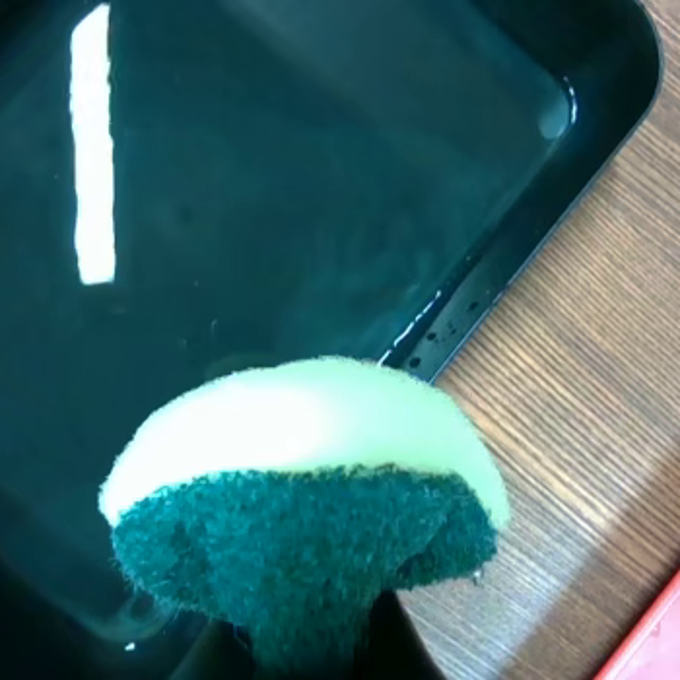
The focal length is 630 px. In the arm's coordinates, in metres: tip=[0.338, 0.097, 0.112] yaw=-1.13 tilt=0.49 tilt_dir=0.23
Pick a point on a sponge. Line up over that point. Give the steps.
Sponge: pixel (304, 486)
Where the gripper would land: (268, 458)
Gap right in the image ≈ -0.004 m
Gap up in the image ≈ 0.020 m (measured parallel to the ground, though from here the point appears below the landing spot)
Image right, in the arm's axes = (cos(yaw), sin(yaw)) = (cos(-1.13), sin(-1.13)) = (0.427, -0.904)
Image up, in the arm's axes = (-sin(yaw), cos(yaw)) = (0.904, 0.427)
Move = gap right × image right + gap up × image up = -0.004 × (0.427, -0.904) + 0.020 × (0.904, 0.427) = (0.016, 0.012) m
Target = tip + move = (0.338, 0.097) + (0.016, 0.012) = (0.354, 0.109) m
Distance to move = √(0.016² + 0.012²) = 0.02000 m
Already lined up (within 0.02 m)? 0.02000 ≥ 0.02, so no
